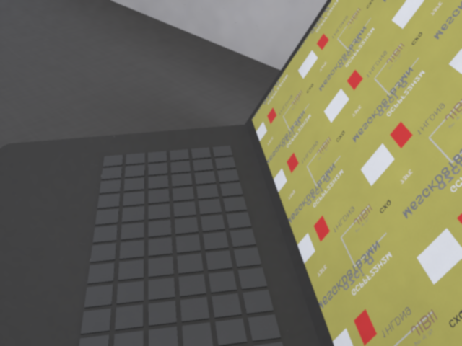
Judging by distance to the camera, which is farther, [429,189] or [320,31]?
[320,31]

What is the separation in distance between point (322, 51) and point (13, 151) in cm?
28.3

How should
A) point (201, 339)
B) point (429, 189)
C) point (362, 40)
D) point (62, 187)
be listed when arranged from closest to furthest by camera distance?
point (429, 189)
point (201, 339)
point (362, 40)
point (62, 187)

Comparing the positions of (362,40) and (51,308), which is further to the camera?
(362,40)

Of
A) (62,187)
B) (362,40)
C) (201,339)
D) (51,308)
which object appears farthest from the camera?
(62,187)

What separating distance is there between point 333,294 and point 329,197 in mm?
64

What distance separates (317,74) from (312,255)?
15.2cm

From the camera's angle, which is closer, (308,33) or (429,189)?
(429,189)

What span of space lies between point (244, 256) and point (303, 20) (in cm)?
32.9

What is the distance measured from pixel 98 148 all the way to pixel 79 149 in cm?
1.7

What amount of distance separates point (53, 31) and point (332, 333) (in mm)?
652

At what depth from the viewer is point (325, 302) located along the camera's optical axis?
278 millimetres

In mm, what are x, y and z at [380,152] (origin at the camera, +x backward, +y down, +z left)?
(-284, -12, -87)

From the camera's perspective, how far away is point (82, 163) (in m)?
0.42

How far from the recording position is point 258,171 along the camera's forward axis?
1.343ft

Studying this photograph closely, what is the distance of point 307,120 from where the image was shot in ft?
1.22

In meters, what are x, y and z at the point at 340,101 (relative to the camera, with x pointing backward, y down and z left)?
(-0.342, -0.049, -0.076)

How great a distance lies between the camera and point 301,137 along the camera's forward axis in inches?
14.61

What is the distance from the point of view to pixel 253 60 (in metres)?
0.64

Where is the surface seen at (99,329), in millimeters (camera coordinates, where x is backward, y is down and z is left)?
(-280, 89, 75)

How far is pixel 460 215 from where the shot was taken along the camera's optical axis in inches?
8.69

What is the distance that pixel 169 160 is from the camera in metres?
0.42

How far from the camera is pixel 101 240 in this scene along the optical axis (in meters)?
0.34
